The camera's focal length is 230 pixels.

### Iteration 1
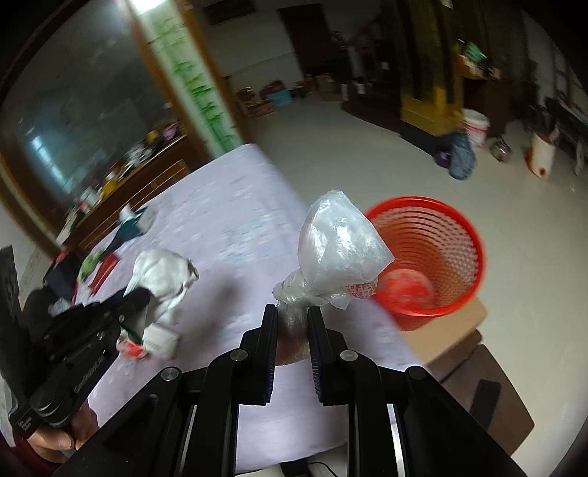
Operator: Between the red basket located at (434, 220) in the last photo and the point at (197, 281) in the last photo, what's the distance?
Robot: Close to 45.3 centimetres.

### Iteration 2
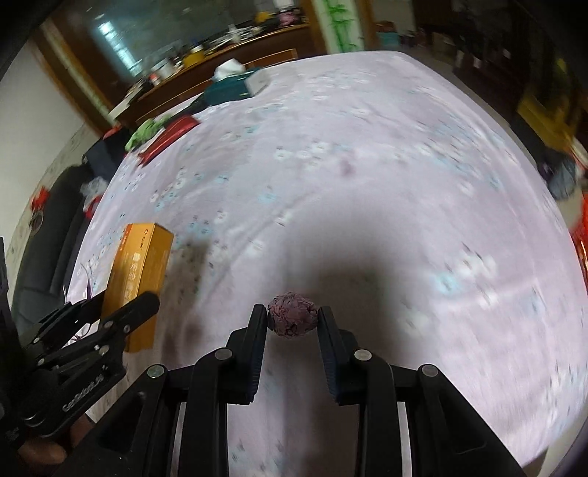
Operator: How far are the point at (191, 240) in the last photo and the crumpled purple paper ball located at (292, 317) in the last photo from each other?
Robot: Looks like 19.4 centimetres.
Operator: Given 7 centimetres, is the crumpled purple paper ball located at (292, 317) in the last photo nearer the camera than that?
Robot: no
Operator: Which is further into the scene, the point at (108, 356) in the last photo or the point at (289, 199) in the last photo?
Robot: The point at (289, 199) in the last photo, by depth.
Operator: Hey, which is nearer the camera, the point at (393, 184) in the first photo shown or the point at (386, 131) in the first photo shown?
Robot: The point at (393, 184) in the first photo shown is nearer the lens.
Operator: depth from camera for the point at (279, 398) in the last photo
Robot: Depth: 14.8 centimetres.
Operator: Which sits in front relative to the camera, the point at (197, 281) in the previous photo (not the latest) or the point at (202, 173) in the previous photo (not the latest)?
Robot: The point at (197, 281) in the previous photo (not the latest) is nearer.
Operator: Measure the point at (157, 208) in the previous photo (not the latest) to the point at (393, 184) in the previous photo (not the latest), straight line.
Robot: Somewhere around 151.3 centimetres.
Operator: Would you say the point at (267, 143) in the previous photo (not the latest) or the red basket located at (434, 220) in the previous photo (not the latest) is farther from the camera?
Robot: The point at (267, 143) in the previous photo (not the latest) is further away.
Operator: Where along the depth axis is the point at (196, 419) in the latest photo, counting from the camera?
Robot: The camera is 4.3 centimetres from the point at (196, 419) in the latest photo.
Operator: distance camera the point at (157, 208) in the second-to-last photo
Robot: Roughly 70.8 centimetres from the viewpoint.
